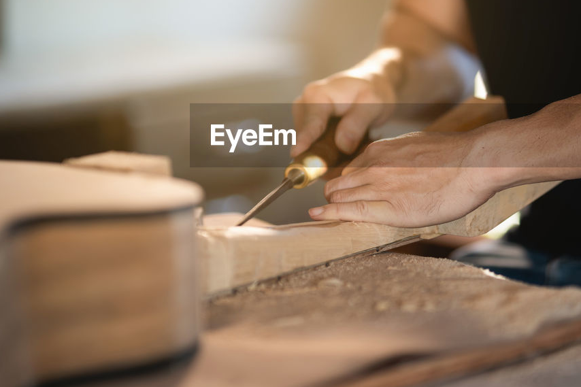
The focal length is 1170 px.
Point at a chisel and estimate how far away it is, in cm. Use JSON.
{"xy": [307, 167], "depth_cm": 113.1}
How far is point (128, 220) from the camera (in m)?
0.728
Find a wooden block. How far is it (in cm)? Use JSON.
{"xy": [326, 239], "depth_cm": 94.7}
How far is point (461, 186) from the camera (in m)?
1.055
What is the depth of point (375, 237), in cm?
99.3
